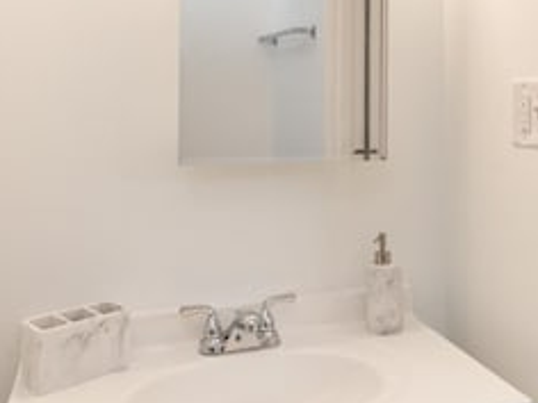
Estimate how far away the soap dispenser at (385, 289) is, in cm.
138.2
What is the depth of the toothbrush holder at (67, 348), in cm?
115.5
